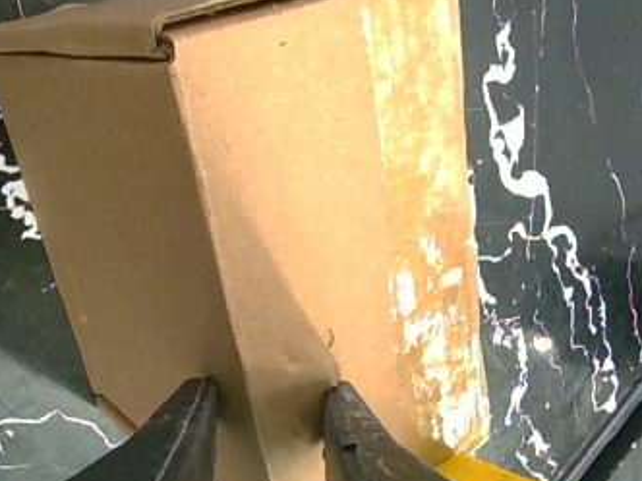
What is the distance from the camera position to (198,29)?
0.112 metres

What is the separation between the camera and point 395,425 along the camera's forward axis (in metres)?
0.158

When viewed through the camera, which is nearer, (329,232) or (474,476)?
(329,232)

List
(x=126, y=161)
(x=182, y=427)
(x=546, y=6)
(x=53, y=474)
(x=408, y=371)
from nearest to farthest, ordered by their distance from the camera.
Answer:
1. (x=182, y=427)
2. (x=126, y=161)
3. (x=408, y=371)
4. (x=53, y=474)
5. (x=546, y=6)

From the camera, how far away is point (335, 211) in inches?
5.27

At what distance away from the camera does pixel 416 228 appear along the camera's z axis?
0.488ft

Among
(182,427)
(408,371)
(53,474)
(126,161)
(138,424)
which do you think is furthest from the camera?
(53,474)

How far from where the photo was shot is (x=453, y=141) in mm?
150

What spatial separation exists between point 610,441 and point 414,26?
381 mm

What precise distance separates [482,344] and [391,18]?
237mm

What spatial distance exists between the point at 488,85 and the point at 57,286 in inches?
7.43

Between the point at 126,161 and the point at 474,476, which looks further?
the point at 474,476

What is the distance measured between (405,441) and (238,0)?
9.6cm

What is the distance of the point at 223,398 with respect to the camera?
140mm

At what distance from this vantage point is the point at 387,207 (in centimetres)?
14.2

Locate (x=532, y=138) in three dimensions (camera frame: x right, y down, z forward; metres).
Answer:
(0.091, -0.044, 0.337)

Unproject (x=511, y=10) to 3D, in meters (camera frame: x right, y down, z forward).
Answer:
(0.075, -0.090, 0.310)

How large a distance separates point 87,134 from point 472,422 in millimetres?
107

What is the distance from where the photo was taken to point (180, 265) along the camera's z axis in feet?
0.436

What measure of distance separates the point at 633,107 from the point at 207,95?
320 mm

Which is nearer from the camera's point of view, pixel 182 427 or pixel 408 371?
pixel 182 427

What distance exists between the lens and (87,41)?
0.421 feet

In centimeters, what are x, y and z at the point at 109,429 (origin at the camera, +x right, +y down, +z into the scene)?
(-6.7, 6.0, 23.0)
